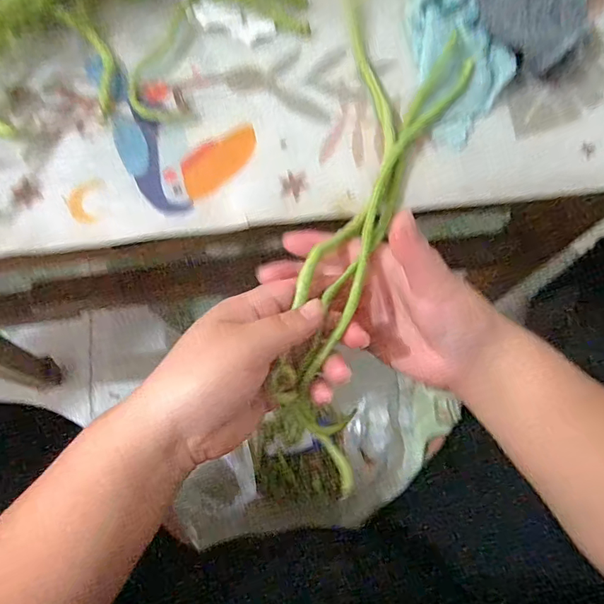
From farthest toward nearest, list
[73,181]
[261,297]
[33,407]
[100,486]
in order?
[33,407] → [73,181] → [261,297] → [100,486]

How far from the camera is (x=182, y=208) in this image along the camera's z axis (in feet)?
1.02

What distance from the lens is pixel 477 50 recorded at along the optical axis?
35.1cm

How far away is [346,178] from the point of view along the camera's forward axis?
0.33m

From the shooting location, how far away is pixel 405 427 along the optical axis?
76.2 cm

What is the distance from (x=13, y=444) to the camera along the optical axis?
399 millimetres

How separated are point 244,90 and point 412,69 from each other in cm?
12.1

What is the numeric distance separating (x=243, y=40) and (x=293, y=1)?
49mm

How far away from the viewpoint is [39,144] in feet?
1.06

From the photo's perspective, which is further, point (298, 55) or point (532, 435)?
point (298, 55)

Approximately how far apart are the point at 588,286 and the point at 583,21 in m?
0.47

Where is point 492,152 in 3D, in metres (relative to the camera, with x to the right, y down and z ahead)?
(0.131, -0.102, 0.342)

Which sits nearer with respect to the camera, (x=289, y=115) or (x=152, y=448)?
(x=152, y=448)

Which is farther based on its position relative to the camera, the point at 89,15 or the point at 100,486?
the point at 89,15

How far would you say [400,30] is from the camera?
367mm

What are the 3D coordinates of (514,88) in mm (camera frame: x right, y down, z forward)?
(148, -149, 352)

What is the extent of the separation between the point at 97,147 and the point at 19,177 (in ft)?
0.18

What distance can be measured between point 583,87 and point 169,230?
0.31 m

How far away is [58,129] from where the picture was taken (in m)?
0.33

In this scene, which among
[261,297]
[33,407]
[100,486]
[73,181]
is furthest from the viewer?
[33,407]

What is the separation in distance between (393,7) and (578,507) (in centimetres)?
37.1

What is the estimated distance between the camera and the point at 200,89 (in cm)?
34.5

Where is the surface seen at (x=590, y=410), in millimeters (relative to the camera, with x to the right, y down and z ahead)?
(168, 64, 282)
